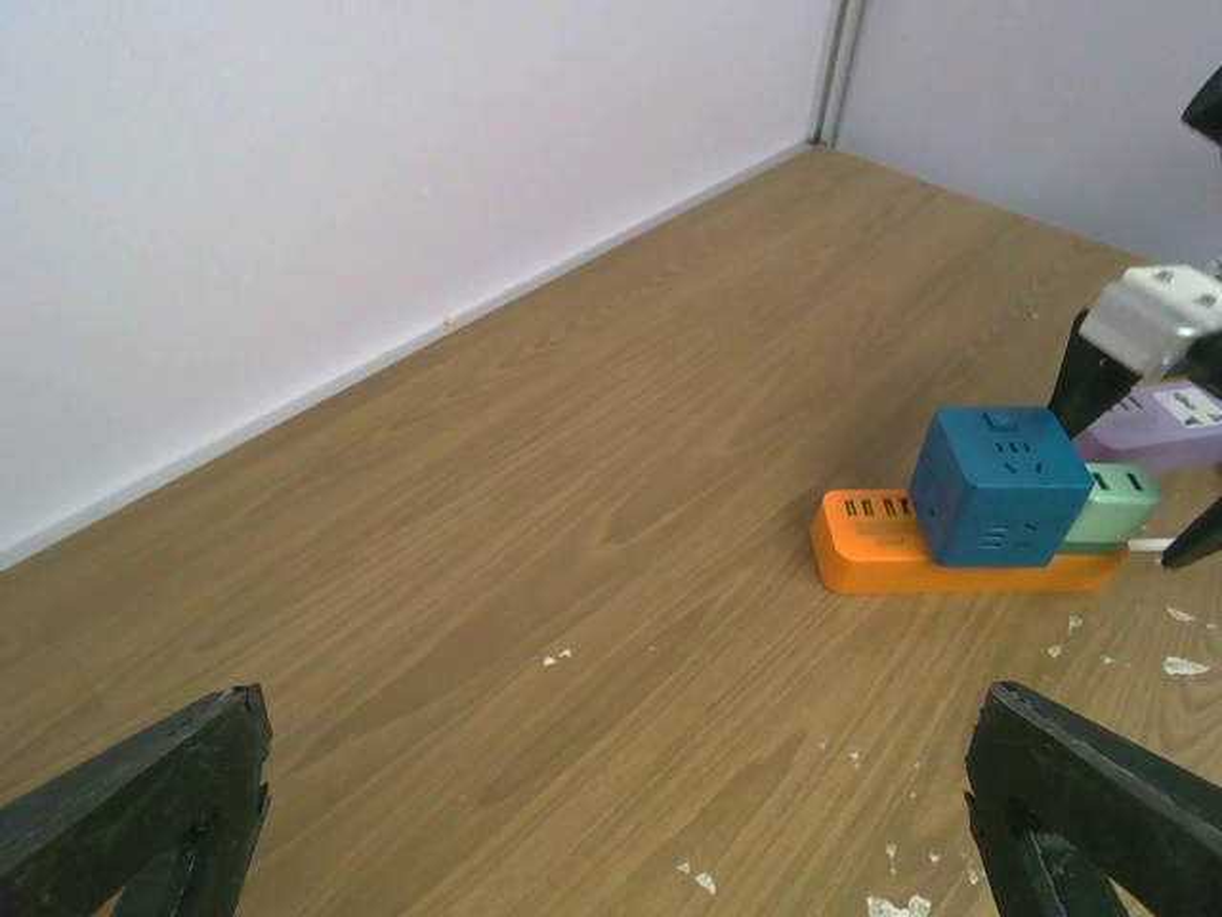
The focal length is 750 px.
With columns numbered from the left edge, is the column shift that would bring the purple power strip to the centre positive or negative?
negative
Which way should a virtual pan shift the view, left or right, so that the pale green plug drifts toward the edge?
left
